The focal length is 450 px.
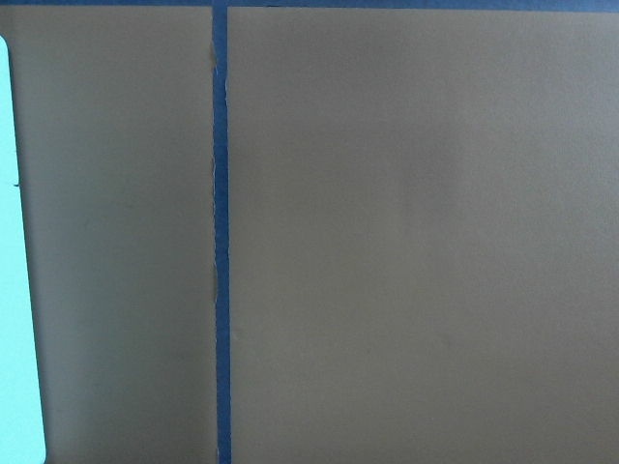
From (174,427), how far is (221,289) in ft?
0.350

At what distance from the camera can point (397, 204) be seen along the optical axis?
30.7cm

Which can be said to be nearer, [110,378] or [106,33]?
[106,33]

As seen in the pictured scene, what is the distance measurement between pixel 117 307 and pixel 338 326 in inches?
6.05

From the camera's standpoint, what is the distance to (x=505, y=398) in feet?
1.056

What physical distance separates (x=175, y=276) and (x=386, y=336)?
0.153 m

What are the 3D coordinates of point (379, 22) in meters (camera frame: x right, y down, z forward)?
(0.045, -0.137, 0.294)

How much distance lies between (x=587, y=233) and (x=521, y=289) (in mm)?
60

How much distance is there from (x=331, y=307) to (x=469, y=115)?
162 millimetres

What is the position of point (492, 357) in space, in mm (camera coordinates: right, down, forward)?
(130, 90, 319)

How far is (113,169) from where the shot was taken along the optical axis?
30.1 centimetres

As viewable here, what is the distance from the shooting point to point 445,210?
308 millimetres

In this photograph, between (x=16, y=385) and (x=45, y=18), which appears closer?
(x=45, y=18)

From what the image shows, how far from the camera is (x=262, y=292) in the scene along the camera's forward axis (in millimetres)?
311

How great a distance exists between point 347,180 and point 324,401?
0.518 ft

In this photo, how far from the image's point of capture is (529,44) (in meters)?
0.298

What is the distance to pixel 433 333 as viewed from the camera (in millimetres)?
316

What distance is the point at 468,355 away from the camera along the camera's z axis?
318 mm

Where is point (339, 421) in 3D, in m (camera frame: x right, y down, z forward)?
(0.021, 0.138, 0.321)

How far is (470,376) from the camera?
32.0 cm
